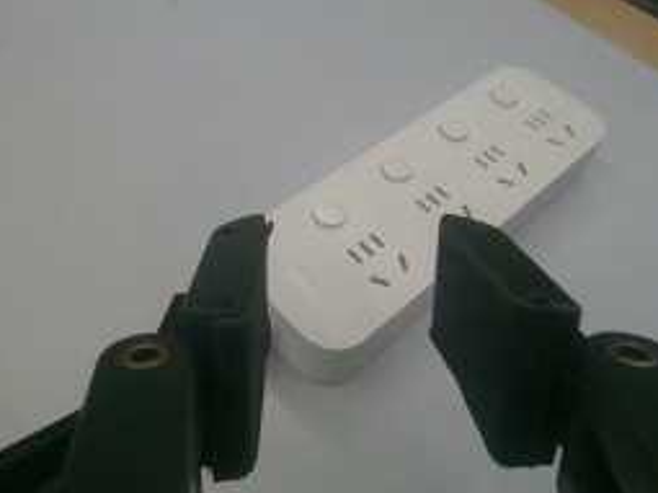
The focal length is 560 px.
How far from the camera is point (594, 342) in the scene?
7.4 centimetres

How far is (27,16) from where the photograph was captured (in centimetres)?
33.6

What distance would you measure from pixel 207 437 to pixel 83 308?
0.584ft

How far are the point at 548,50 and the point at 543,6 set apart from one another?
0.055 meters

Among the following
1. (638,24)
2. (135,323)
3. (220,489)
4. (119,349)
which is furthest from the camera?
(638,24)

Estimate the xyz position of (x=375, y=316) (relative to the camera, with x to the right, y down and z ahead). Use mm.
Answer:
(17, 26, 212)

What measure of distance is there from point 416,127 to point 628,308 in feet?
0.421

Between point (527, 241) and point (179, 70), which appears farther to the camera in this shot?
point (179, 70)

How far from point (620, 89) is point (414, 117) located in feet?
0.471

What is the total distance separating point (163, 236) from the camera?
0.842 ft

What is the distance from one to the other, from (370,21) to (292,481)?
29.6 cm

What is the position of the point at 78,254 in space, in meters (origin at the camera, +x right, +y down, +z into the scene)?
(-0.112, 0.003, 0.245)

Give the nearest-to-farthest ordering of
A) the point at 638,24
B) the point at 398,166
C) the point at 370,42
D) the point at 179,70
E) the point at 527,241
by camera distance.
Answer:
1. the point at 398,166
2. the point at 527,241
3. the point at 179,70
4. the point at 370,42
5. the point at 638,24

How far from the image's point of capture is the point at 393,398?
0.746ft

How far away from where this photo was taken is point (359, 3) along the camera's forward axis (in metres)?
0.388

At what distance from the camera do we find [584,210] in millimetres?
300

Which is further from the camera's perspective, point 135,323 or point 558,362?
point 135,323

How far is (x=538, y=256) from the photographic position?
278 mm

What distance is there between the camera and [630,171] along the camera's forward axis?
32.2cm

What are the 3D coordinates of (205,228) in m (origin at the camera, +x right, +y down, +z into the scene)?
(-0.059, -0.009, 0.262)

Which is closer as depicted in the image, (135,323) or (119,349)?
(119,349)

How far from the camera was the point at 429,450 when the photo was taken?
0.718ft
